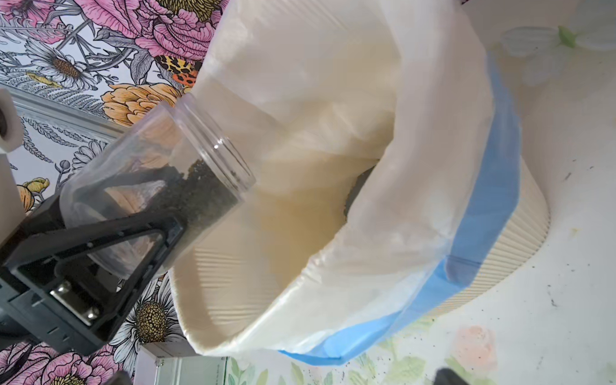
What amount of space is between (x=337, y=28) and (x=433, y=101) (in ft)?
0.65

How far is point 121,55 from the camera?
536 mm

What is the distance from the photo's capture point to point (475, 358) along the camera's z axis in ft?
1.11

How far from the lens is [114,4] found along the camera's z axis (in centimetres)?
44.7

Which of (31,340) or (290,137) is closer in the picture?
(31,340)

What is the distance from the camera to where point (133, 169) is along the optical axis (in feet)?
0.59

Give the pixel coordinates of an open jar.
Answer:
[158, 162]

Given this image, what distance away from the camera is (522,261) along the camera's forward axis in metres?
0.32

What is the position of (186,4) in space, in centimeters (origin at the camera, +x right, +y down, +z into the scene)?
(-18.4, -26.1, 45.1)

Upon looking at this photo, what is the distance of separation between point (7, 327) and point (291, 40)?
0.30 metres

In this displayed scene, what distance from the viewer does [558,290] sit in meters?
0.31

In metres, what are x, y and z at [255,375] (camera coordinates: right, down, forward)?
(-0.108, 0.342, 0.578)

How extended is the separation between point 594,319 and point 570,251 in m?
0.06

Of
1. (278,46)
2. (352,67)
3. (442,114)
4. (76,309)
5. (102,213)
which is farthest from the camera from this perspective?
(352,67)

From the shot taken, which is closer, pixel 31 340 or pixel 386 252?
pixel 386 252

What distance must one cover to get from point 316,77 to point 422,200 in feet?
0.75

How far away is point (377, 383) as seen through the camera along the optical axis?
405 mm

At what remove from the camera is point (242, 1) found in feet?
0.88
